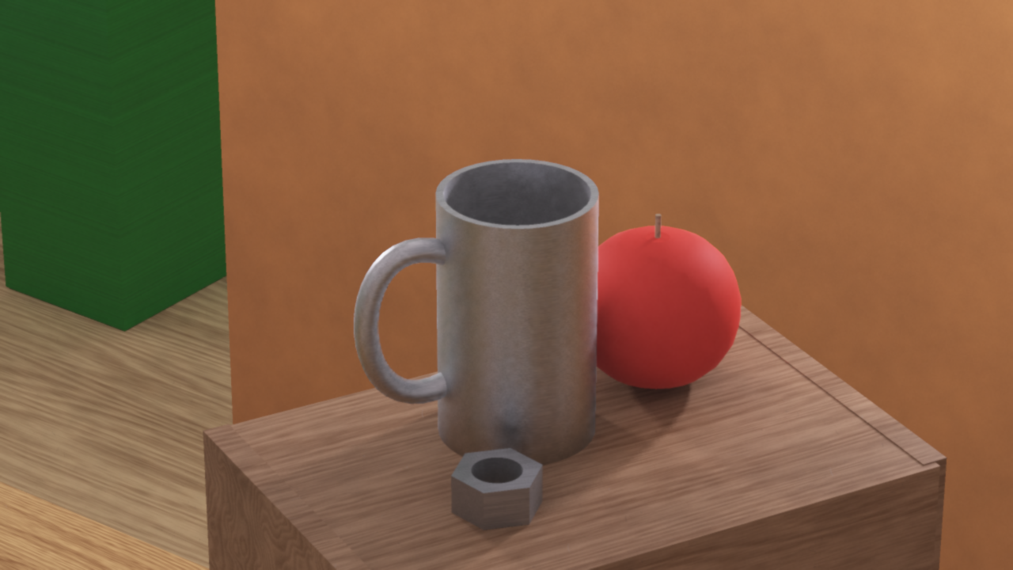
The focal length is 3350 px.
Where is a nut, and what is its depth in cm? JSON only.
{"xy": [496, 488], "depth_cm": 130.4}
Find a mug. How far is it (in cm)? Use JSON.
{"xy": [502, 310], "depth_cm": 132.2}
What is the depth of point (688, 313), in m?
1.374
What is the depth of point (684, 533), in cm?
130.7
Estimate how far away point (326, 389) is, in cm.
243.1
